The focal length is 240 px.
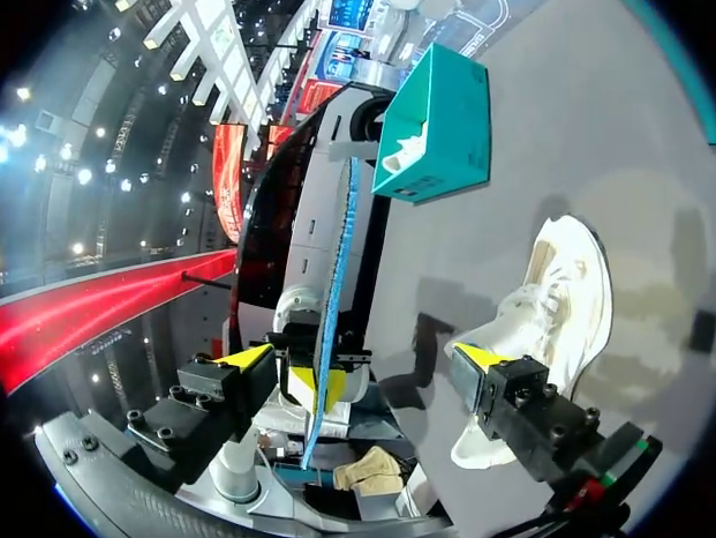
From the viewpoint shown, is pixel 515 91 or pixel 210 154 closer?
pixel 515 91

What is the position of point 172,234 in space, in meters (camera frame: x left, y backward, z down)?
(4.872, -5.011, -0.842)

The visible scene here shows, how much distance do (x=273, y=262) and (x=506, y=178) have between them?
8.663ft

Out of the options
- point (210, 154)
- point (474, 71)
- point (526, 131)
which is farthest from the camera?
point (210, 154)

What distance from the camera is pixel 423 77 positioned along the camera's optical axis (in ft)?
1.510

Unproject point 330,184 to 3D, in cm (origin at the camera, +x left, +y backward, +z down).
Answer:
(30.6, -254.9, -92.4)

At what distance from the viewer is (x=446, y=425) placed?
378 mm

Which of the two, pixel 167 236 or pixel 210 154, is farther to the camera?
pixel 210 154

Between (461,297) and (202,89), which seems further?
(202,89)

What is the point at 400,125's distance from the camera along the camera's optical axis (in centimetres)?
66.0

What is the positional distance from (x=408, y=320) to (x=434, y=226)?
0.258 meters

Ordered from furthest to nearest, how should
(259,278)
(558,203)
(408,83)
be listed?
1. (259,278)
2. (408,83)
3. (558,203)

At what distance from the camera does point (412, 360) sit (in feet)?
1.910

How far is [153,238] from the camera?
4.405 meters

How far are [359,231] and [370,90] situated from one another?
6.111 feet

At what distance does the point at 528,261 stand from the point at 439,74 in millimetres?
371

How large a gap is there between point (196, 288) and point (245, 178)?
3342 mm

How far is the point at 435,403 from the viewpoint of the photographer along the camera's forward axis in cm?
43.6

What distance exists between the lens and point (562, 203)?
22.2 centimetres

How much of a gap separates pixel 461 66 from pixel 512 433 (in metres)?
0.574

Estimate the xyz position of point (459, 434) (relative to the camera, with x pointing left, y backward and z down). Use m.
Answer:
(-0.177, -0.334, 0.297)

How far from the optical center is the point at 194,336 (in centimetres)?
597.3

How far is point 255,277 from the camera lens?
266.4cm
